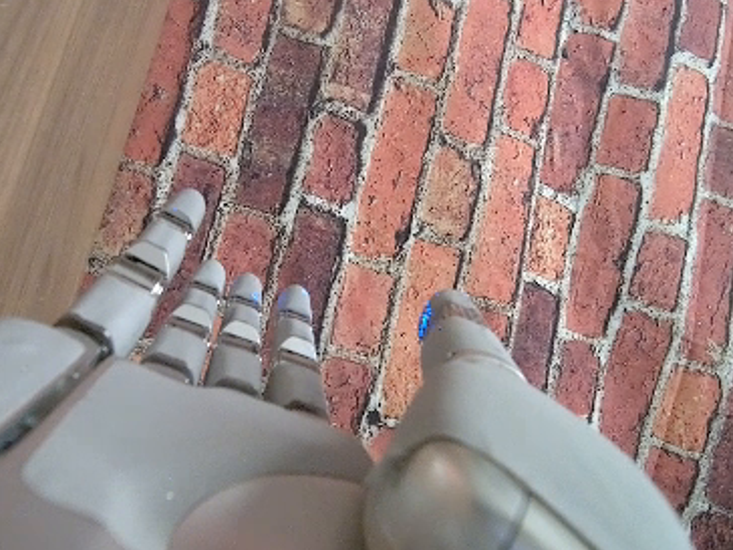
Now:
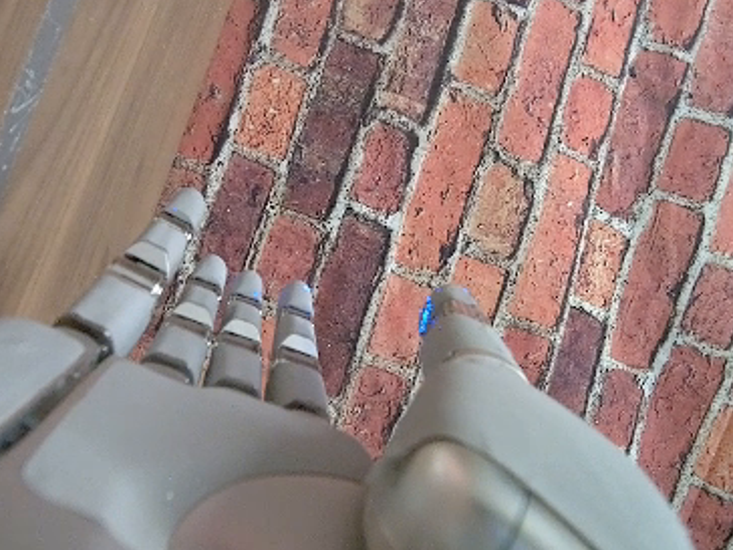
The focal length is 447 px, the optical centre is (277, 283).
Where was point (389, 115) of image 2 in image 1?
[336, 107]
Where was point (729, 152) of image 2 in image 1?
[659, 124]
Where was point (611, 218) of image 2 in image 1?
[555, 194]
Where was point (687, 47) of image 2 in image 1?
[613, 27]
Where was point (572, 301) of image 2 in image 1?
[526, 276]
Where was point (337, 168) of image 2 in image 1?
[288, 161]
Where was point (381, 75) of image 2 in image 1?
[325, 67]
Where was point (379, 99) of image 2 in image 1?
[325, 91]
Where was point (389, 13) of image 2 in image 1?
[329, 6]
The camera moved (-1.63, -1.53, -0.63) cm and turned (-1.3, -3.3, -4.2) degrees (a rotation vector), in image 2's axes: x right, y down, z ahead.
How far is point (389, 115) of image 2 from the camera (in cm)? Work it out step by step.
Same point in image 1: (336, 107)
Lens distortion: small, but non-square pixels can throw off triangulation
Depth ≈ 48.8 cm
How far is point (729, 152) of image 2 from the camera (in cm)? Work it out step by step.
Same point in image 1: (659, 124)
Lens distortion: small, but non-square pixels can throw off triangulation
Depth ≈ 50.7 cm
